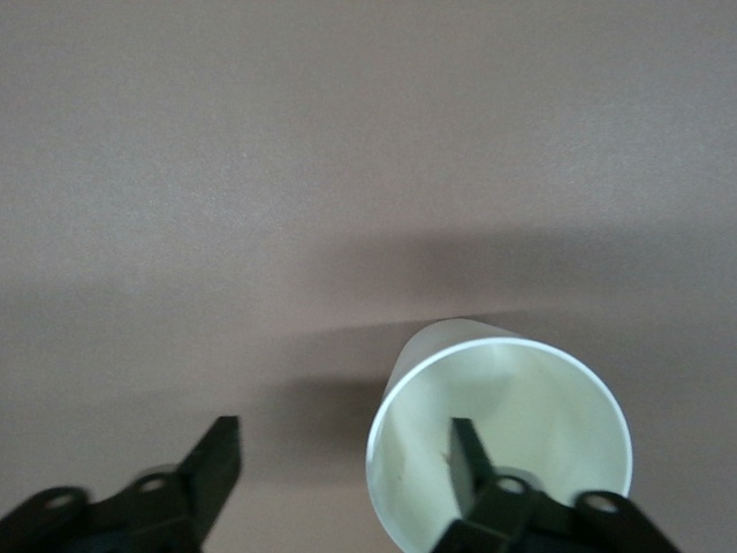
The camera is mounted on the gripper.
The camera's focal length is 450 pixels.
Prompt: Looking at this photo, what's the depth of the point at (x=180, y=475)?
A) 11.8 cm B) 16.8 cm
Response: A

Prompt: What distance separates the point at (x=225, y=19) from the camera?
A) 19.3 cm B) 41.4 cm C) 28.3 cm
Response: A

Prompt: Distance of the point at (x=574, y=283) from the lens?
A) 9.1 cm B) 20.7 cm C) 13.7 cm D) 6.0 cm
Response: B

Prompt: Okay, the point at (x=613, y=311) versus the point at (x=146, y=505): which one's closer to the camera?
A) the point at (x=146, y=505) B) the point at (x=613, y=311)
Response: A

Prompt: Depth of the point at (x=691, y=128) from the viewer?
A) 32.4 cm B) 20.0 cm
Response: B

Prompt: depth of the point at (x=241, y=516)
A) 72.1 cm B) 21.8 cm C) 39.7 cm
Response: B

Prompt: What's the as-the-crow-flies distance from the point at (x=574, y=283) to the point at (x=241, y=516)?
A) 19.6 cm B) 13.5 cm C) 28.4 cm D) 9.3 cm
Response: A

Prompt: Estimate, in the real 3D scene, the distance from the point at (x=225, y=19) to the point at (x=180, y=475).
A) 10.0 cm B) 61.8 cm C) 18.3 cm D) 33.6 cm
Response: C

